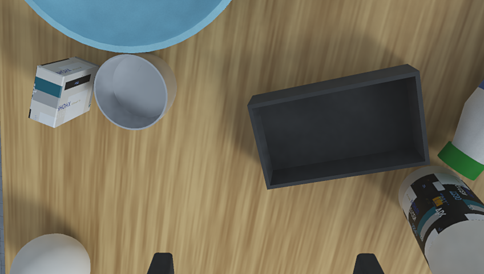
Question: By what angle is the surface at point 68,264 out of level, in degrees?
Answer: approx. 70 deg

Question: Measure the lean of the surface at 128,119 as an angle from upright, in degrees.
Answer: approx. 4 deg

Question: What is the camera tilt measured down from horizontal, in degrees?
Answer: approx. 70 deg

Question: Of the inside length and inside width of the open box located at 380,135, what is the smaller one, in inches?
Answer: approx. 2.4 in

